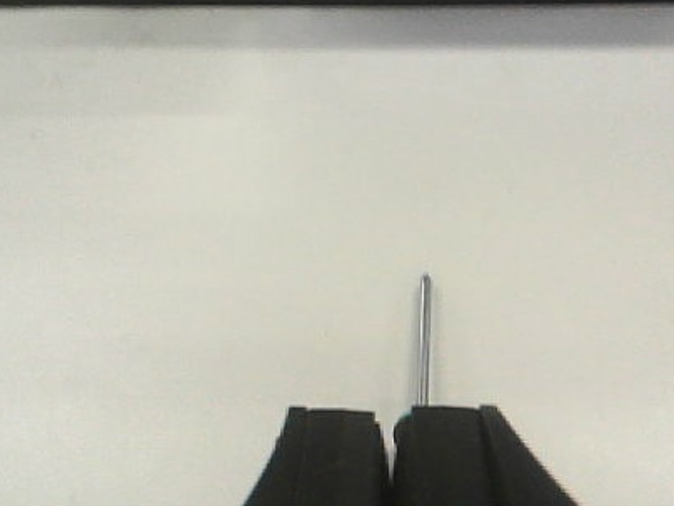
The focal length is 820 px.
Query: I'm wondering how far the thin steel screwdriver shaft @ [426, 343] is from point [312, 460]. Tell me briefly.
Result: My estimate is 33.3 cm.
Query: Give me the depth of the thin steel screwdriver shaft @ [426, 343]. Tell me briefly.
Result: Its depth is about 42.7 cm.
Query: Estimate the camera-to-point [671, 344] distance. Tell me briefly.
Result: Estimated at 41.5 cm.
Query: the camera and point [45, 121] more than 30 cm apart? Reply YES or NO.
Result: YES.
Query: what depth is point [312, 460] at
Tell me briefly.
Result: Approximately 9.8 cm.
